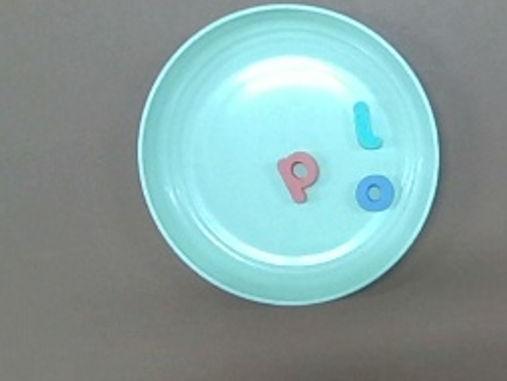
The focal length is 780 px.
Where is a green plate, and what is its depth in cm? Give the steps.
Position in the image: (206, 216)
Opposite edges: (138, 154), (440, 154)
Apparent size = 440 − 138 = 302 px
True size ≈ 19.8 cm
Distance from the camera = focal length × true size ÷ apparent size = 780 × 19.8 ÷ 302 = 51.1 cm
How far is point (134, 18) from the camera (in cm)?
51.8
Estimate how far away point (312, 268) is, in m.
0.53
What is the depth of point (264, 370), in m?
0.55
